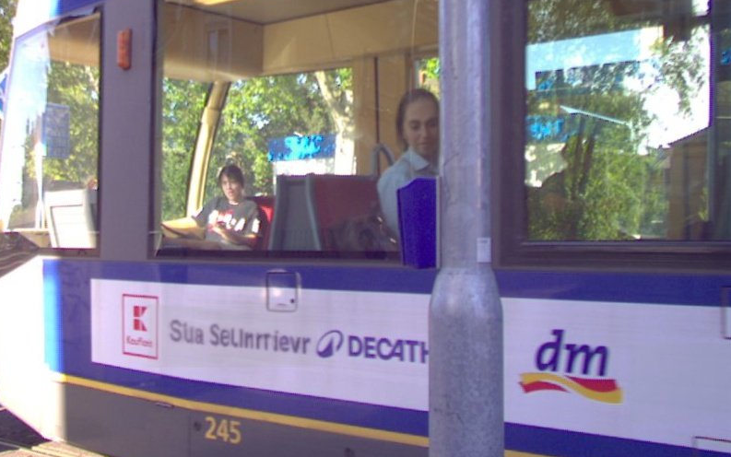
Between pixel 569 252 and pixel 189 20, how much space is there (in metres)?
2.98

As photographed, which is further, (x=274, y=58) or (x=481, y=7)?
(x=274, y=58)

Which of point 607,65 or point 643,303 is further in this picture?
point 607,65

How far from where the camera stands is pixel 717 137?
290 centimetres

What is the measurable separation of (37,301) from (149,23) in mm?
2301

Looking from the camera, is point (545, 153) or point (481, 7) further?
point (545, 153)

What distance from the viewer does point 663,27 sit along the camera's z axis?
2.71m

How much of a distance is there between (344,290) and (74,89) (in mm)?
1926

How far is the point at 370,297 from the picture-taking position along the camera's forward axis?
3.50 metres

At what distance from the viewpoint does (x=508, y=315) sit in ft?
10.5

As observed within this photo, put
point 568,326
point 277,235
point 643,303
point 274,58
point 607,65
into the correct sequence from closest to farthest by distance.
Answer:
1. point 643,303
2. point 568,326
3. point 277,235
4. point 607,65
5. point 274,58

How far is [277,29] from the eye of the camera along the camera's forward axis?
6.51 meters

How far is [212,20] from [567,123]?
13.1 ft

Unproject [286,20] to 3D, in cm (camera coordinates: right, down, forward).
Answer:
(-56, -141, 641)

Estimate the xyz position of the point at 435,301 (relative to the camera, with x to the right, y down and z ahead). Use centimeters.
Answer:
(23, 25, 334)

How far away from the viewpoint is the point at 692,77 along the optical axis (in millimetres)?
2894

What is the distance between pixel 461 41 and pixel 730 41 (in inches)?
45.7

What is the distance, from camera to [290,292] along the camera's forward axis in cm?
369

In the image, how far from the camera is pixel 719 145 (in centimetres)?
291

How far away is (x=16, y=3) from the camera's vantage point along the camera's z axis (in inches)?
195

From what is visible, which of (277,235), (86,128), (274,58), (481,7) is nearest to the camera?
(481,7)

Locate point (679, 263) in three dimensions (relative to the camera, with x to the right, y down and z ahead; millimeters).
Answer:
(913, 102, 2918)

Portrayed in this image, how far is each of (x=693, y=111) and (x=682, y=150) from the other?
0.12 m
